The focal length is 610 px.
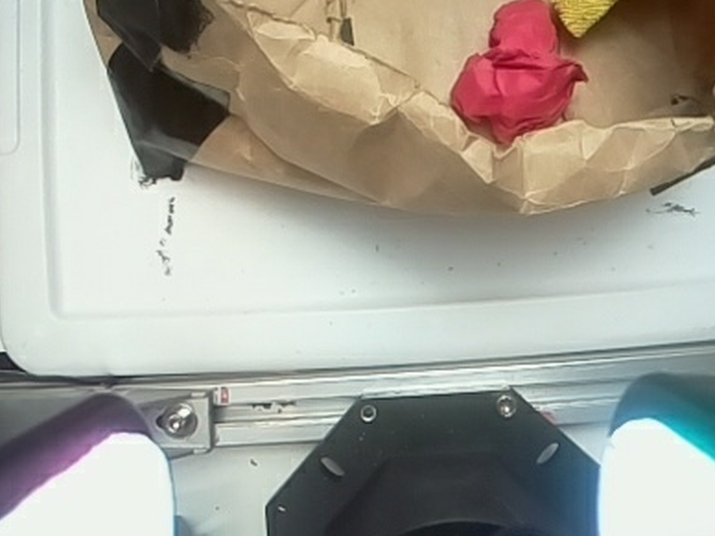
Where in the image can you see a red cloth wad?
[515,76]

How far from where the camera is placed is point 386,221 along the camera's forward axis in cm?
28.4

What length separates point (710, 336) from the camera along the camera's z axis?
0.932 feet

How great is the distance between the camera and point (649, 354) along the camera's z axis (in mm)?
287

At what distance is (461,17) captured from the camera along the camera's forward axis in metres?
0.266

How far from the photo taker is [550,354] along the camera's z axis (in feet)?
0.945

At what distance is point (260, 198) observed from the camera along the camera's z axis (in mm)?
285

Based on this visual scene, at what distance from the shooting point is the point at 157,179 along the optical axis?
286 mm

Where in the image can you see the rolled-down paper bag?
[339,116]
